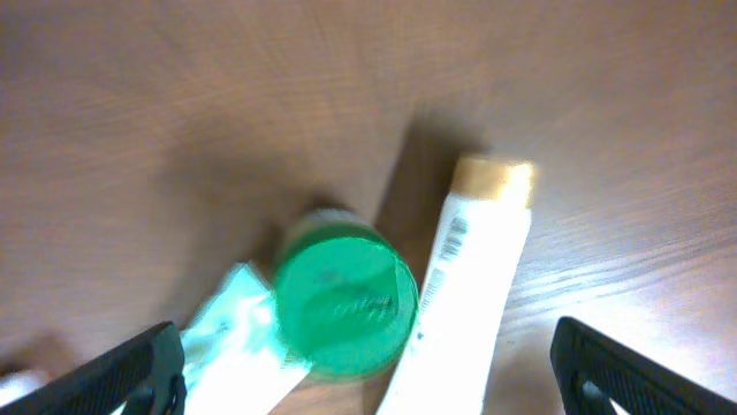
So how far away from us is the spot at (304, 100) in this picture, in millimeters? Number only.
231

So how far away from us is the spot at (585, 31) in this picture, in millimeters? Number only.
256

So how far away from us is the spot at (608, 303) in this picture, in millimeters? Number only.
288

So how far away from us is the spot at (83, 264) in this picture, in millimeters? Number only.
222

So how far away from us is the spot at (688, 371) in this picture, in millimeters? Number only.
310

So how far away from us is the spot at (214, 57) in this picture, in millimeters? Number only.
219

